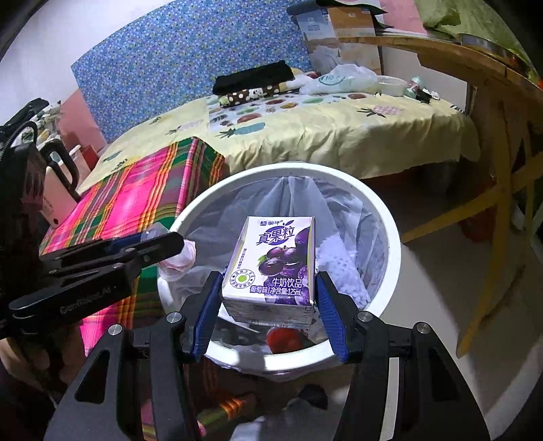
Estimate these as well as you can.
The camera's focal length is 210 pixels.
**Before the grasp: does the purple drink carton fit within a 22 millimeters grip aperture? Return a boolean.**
False

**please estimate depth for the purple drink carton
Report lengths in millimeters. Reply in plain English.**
Close to 106 millimeters.

